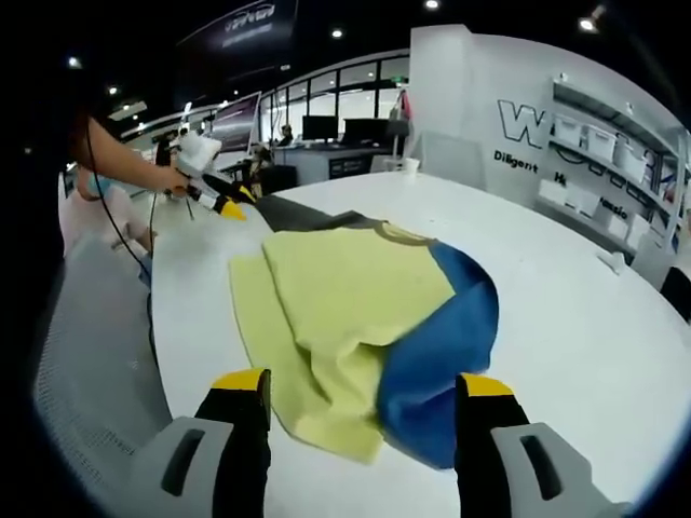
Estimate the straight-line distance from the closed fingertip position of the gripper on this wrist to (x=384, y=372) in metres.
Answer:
0.068

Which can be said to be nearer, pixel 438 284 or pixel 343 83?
pixel 438 284

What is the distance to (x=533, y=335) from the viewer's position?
0.232m

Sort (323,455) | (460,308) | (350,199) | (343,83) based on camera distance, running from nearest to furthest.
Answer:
(323,455)
(460,308)
(350,199)
(343,83)

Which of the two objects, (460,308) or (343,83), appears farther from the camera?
(343,83)

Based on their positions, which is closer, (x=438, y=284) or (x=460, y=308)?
(x=460, y=308)

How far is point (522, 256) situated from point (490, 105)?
97.49 inches

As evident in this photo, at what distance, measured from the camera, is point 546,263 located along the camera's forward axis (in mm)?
389

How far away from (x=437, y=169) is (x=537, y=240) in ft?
2.655

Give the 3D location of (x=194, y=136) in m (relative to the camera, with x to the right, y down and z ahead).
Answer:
(-0.282, -0.230, 0.265)

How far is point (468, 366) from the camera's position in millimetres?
192

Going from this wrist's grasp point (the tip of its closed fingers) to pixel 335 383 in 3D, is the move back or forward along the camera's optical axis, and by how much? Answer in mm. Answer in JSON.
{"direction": "forward", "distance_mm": 48}

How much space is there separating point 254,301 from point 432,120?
2773 mm

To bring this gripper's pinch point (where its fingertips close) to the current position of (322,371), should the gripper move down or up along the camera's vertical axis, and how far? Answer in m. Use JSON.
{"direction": "down", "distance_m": 0.032}

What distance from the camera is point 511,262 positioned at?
15.03 inches

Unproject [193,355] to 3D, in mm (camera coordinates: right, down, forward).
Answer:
(-188, 98, 196)

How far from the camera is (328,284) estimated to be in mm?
304

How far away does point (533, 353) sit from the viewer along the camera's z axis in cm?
20.9

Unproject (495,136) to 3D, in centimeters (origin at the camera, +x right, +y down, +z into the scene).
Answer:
(150.7, -147.9, 187.6)

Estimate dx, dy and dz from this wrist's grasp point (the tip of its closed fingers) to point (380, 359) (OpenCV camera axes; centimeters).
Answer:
(0.9, 2.7, 7.0)

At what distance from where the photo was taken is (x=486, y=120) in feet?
6.046

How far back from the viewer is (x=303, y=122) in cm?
238.5

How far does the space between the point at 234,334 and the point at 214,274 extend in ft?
0.484

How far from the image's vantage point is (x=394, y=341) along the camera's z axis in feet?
0.684

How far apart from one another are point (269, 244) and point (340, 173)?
210.6cm

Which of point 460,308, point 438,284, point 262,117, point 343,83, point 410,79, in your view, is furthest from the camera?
point 262,117

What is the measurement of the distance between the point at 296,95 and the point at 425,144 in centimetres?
511.0
